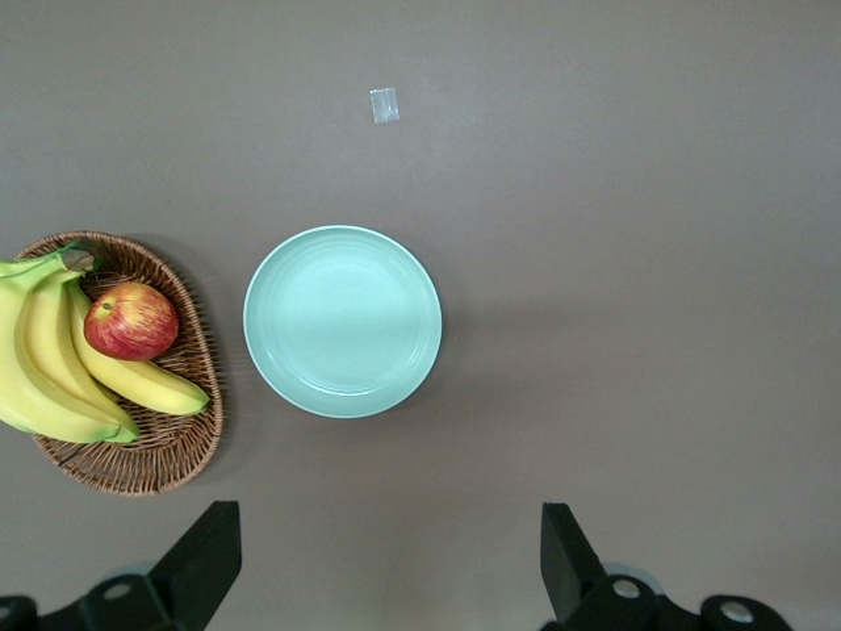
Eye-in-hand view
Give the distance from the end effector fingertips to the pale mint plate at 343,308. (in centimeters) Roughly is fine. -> 38 cm from the fingertips.
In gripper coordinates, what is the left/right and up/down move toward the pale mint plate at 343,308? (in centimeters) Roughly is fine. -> Move the gripper 7 cm left and 4 cm up.
